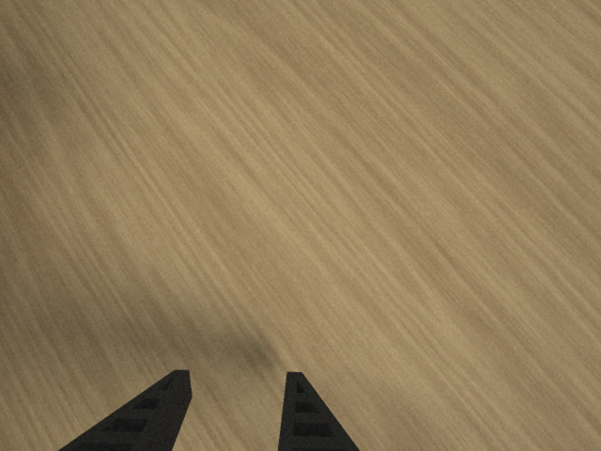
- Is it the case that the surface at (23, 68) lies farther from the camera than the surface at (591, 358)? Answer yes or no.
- yes
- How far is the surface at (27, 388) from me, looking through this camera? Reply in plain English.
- The surface at (27, 388) sits about 5.1 inches away.
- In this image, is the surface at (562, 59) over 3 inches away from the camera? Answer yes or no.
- yes
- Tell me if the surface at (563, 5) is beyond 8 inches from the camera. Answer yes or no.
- no
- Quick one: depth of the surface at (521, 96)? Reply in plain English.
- The camera is 5.1 inches from the surface at (521, 96).
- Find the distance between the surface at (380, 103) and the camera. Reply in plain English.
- Around 5.3 inches.
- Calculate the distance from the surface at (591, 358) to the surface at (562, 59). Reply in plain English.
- My estimate is 3.9 inches.
